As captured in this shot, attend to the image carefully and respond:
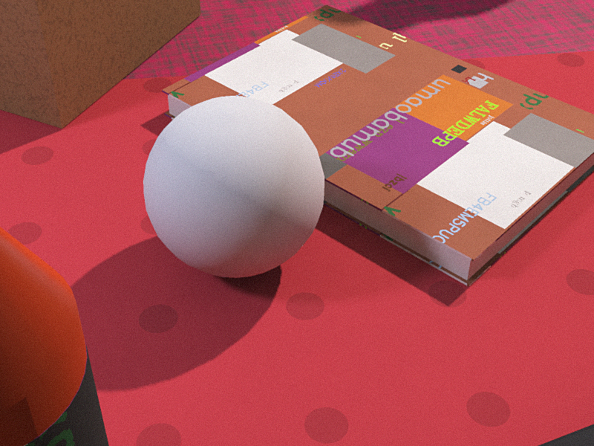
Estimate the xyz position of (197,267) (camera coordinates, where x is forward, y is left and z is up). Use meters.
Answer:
(0.317, 0.036, -0.016)

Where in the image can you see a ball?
[234,186]

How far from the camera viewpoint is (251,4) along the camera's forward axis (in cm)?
51.3

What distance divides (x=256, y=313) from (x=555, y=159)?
147mm

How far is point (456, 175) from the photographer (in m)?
0.36

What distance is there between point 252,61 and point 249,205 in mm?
158

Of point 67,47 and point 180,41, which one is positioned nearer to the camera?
point 67,47

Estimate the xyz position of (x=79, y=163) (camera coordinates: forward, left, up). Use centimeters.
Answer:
(39.4, 9.7, 2.6)

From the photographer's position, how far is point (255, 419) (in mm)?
288

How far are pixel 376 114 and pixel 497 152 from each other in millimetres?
57

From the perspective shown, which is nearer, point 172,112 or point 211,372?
point 211,372

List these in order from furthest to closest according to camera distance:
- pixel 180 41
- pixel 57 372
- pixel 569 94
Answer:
pixel 180 41 → pixel 569 94 → pixel 57 372

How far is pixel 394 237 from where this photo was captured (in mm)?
353

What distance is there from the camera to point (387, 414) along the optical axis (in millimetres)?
290

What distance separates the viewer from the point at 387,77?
0.42 metres

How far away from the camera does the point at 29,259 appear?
187 mm

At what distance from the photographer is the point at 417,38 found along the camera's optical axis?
483 millimetres

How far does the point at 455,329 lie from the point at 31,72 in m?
0.22
